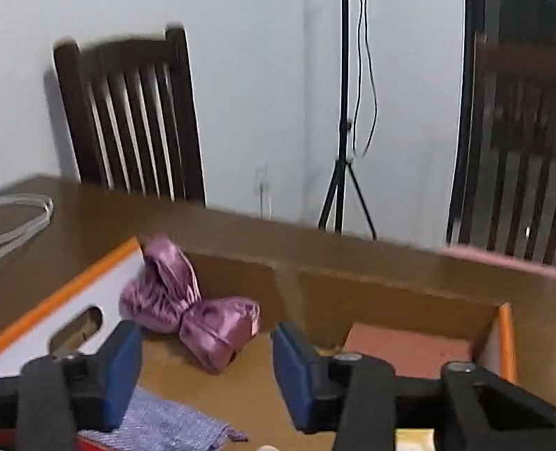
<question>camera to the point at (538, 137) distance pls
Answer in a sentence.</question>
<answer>The point at (538, 137) lies at roughly 44.2 inches from the camera.</answer>
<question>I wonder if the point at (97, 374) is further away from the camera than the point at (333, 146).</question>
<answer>no</answer>
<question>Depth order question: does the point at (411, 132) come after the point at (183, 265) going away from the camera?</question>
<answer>yes</answer>
